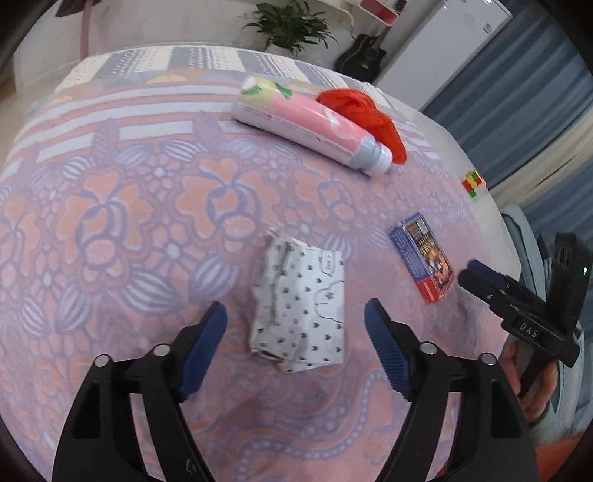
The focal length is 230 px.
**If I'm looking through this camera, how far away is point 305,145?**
Looks like 0.210 m.

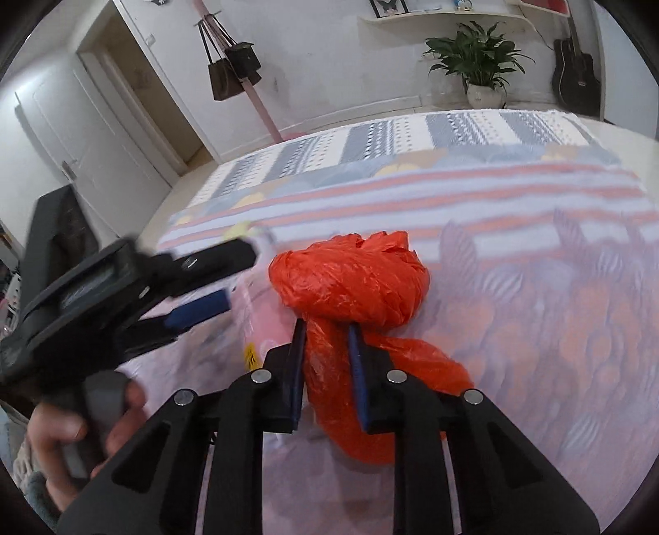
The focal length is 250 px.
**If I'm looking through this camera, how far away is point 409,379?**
Looks like 0.075 m.

